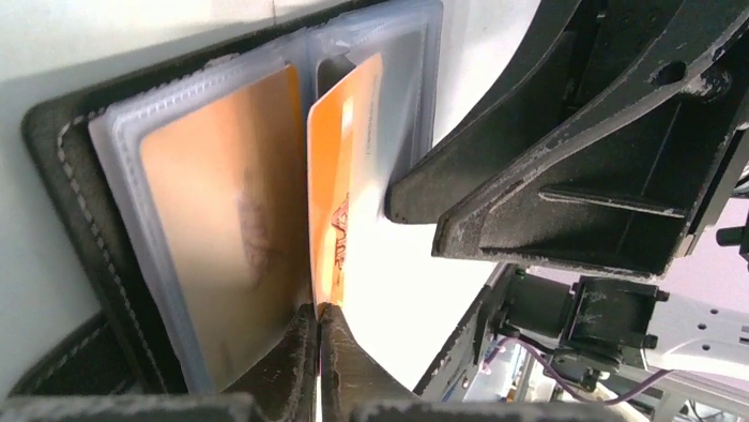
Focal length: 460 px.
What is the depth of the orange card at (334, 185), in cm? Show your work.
Physical size ≈ 6.6 cm
Edges: (321, 308), (347, 75)
Size in the image = sqrt((347 - 321)^2 + (308 - 75)^2) = 234 px
Distance from the camera = focal length * physical size / size in the image = 460 * 6.6 / 234 = 13.0 cm
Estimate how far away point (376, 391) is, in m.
0.080
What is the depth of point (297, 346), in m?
0.104
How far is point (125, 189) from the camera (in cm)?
8.1
